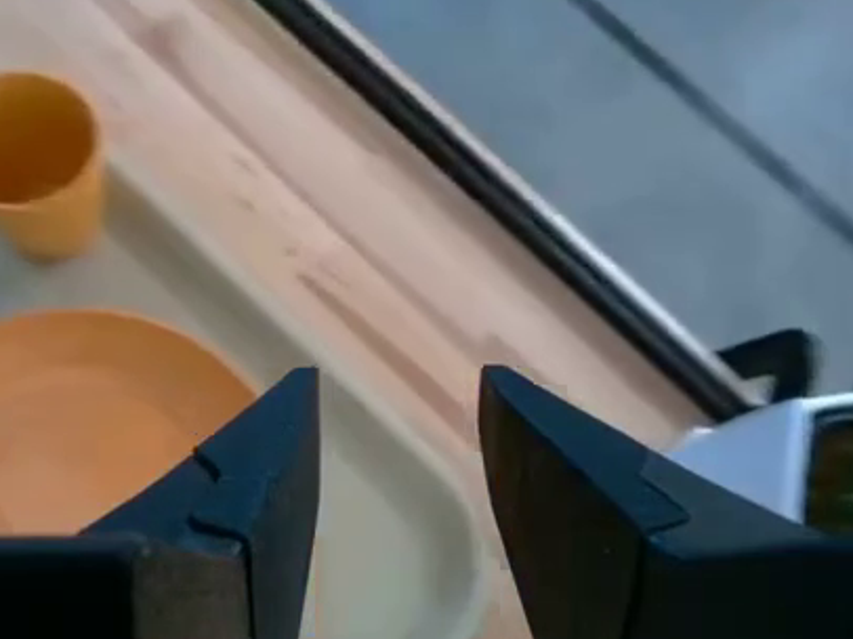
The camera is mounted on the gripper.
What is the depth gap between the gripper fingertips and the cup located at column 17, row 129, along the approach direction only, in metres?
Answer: 0.28 metres in the pointing direction.
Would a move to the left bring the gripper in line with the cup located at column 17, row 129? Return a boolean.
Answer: true
